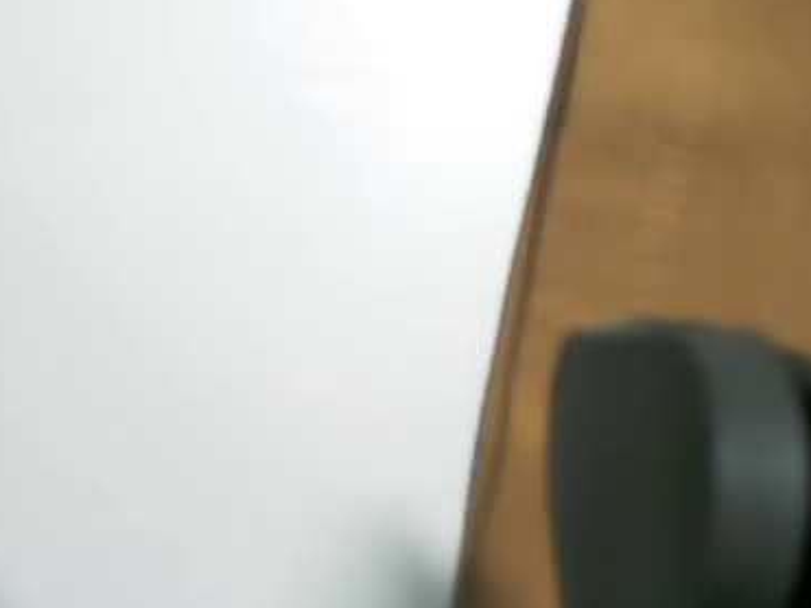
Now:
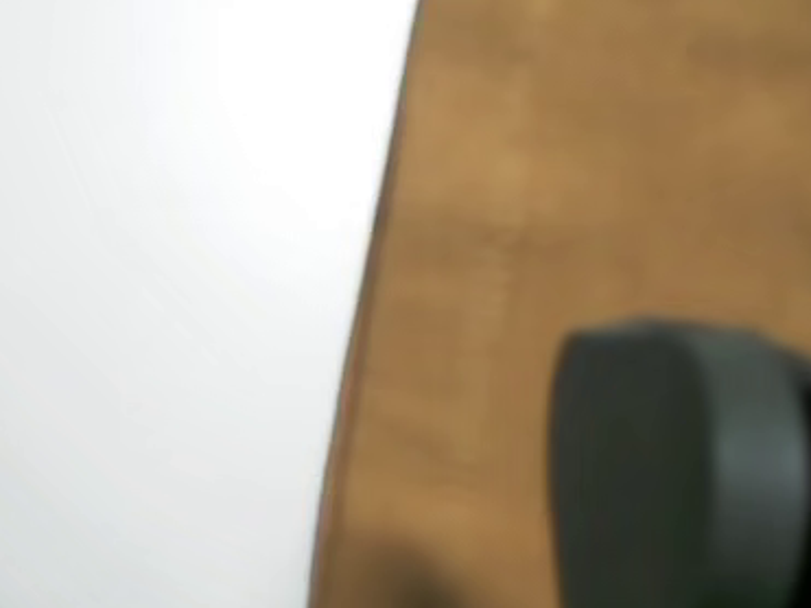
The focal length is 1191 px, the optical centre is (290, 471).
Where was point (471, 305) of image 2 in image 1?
[649, 205]
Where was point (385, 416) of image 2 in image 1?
[555, 323]
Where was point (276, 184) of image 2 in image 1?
[444, 74]
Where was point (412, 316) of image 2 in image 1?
[586, 216]
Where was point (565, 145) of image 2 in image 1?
[756, 33]
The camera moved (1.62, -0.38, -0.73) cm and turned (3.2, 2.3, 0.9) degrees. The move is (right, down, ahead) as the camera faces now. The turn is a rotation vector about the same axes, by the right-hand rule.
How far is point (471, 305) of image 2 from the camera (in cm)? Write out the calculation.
In image 1: (649, 205)
Lens distortion: small
Corrected for the turn = (649, 205) rotated by (-3.2, -2.3, -0.9) degrees = (590, 271)
Disparity in x = 590 − 471 = 119 px
Pixels from centre = 590 − 290 = 300 px
Depth = (focal length × move right − pixels from centre × move ahead) / disparity = (1191 × 1.62 − 300 × (-0.73)) / 119 = (1929.42 − (-219)) / 119 = 2148.42 / 119 = 18.1 cm
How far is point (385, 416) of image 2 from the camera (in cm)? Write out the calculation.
In image 1: (555, 323)
Lens distortion: small
Corrected for the turn = (555, 323) rotated by (-3.2, -2.3, -0.9) degrees = (502, 387)
Disparity in x = 502 − 385 = 117 px
Pixels from centre = 502 − 290 = 212 px
Depth = (focal length × move right − pixels from centre × move ahead) / disparity = (1191 × 1.62 − 212 × (-0.73)) / 117 = (1929.42 − (-154.76)) / 117 = 2084.18 / 117 = 17.8 cm
